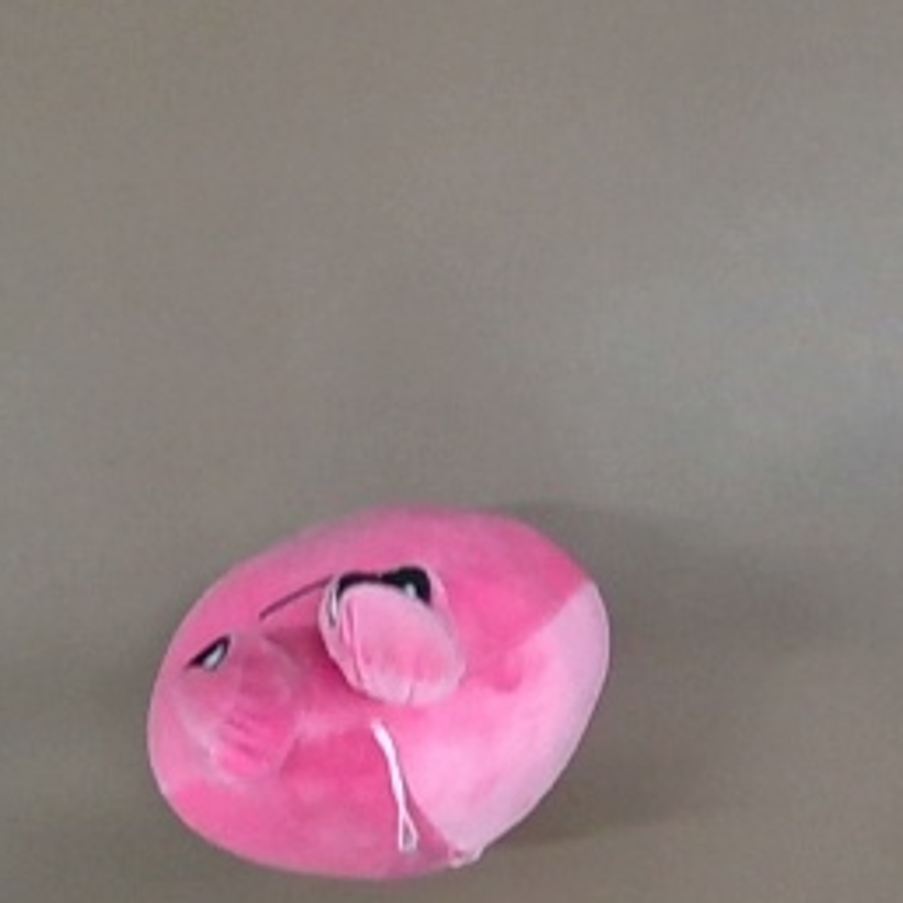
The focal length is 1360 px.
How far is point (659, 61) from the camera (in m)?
0.62
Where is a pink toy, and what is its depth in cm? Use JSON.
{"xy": [376, 694], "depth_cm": 45.2}
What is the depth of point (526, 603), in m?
0.52
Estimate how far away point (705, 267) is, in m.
0.62
